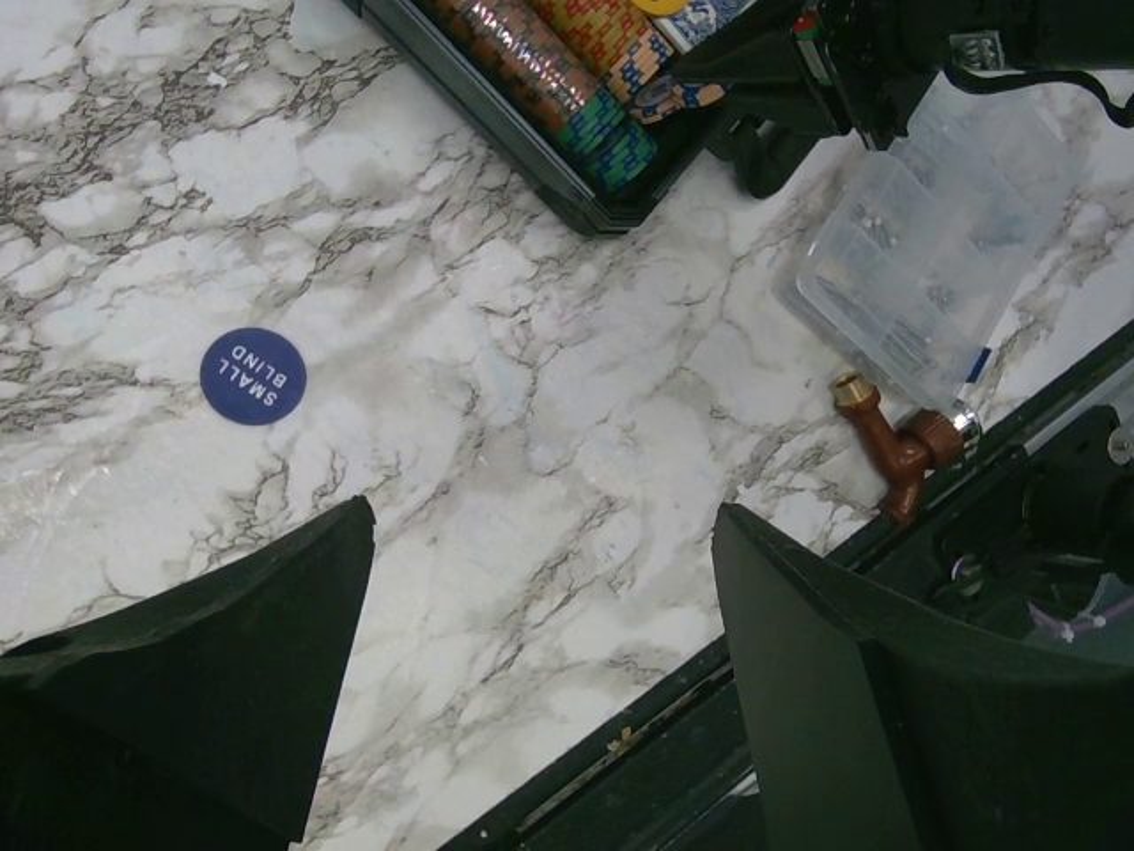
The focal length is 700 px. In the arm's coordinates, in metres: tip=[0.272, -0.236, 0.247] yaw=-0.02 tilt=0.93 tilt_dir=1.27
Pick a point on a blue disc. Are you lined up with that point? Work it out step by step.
Blue disc: pixel (254, 373)
Going straight down, the gripper lands at: (409, 471)
Gap right in the image ≈ -0.075 m
Gap up in the image ≈ 0.050 m
Image right, in the arm's axes = (cos(yaw), sin(yaw)) = (cos(-0.02), sin(-0.02)) = (1.000, -0.020)
Image up, in the arm's axes = (-sin(yaw), cos(yaw)) = (0.020, 1.000)
Move = gap right × image right + gap up × image up = -0.075 × (1.000, -0.020) + 0.050 × (0.020, 1.000) = (-0.074, 0.052) m
New position = tip + move = (0.272, -0.236) + (-0.074, 0.052) = (0.198, -0.184) m
Distance to move = √((-0.074)² + 0.052²) = 0.090 m
Lined up (within 0.02 m)? 0.090 ≥ 0.02, so no
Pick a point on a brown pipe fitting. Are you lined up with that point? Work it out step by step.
Brown pipe fitting: pixel (927, 444)
Going straight down, the gripper lands at: (409, 471)
Gap right in the image ≈ 0.323 m
Gap up in the image ≈ 0.010 m
Image right, in the arm's axes = (cos(yaw), sin(yaw)) = (cos(-0.02), sin(-0.02)) = (1.000, -0.020)
Image up, in the arm's axes = (-sin(yaw), cos(yaw)) = (0.020, 1.000)
Move = gap right × image right + gap up × image up = 0.323 × (1.000, -0.020) + 0.010 × (0.020, 1.000) = (0.323, 0.004) m
New position = tip + move = (0.272, -0.236) + (0.323, 0.004) = (0.595, -0.232) m
Distance to move = √(0.323² + 0.004²) = 0.323 m
Lined up (within 0.02 m)? 0.323 ≥ 0.02, so no
